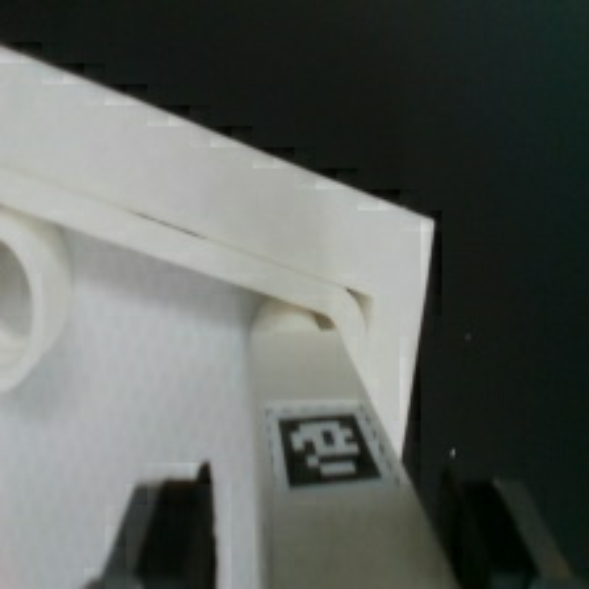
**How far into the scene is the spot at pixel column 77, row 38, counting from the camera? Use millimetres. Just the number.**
156

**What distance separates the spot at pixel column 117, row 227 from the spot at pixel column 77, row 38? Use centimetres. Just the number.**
4.8

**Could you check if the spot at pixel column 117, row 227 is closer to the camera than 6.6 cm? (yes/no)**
no

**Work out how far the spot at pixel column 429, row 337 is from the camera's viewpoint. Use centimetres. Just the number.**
19.2

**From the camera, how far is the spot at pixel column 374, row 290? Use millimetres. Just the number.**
157

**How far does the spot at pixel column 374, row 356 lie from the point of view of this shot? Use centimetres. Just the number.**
16.0

